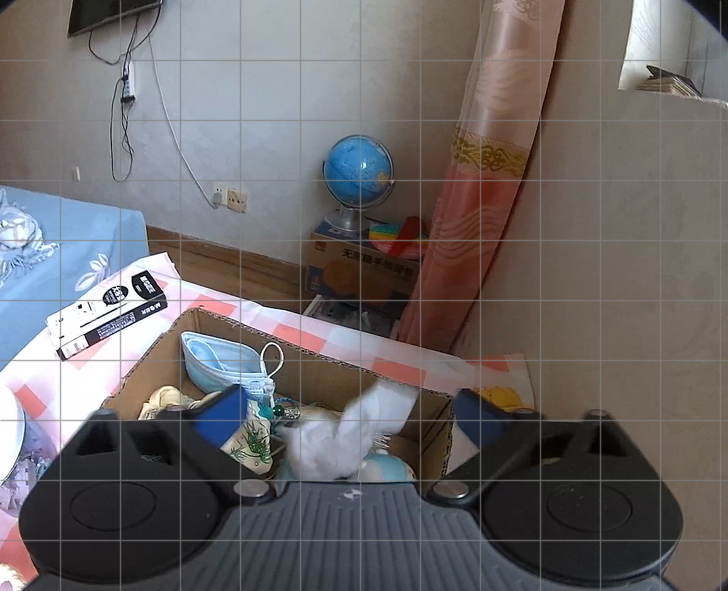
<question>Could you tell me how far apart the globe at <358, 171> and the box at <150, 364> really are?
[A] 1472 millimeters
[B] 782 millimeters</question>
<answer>[B] 782 millimeters</answer>
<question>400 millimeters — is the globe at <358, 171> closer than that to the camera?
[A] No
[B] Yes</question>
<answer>[A] No</answer>
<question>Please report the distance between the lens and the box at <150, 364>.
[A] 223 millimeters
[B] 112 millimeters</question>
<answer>[A] 223 millimeters</answer>
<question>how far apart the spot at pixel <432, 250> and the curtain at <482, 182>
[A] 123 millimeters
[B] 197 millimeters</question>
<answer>[B] 197 millimeters</answer>
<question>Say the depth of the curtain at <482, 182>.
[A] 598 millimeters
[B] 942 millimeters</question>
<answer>[A] 598 millimeters</answer>
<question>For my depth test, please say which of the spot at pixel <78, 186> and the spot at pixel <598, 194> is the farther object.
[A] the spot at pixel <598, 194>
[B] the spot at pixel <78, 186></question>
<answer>[B] the spot at pixel <78, 186></answer>
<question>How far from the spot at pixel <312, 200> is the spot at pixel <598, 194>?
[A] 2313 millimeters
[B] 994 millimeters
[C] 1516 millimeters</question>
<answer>[B] 994 millimeters</answer>
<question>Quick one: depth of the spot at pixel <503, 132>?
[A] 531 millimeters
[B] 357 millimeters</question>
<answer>[A] 531 millimeters</answer>
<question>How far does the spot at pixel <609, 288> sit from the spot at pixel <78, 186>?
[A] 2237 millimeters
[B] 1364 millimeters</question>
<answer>[A] 2237 millimeters</answer>
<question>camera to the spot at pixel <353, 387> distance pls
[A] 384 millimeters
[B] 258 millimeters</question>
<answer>[B] 258 millimeters</answer>
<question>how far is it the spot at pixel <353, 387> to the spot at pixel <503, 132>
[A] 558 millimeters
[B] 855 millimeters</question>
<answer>[A] 558 millimeters</answer>
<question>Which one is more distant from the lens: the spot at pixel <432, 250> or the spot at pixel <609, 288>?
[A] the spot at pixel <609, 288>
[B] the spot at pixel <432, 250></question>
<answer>[B] the spot at pixel <432, 250></answer>
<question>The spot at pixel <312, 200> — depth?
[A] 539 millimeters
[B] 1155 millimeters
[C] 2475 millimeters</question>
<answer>[B] 1155 millimeters</answer>
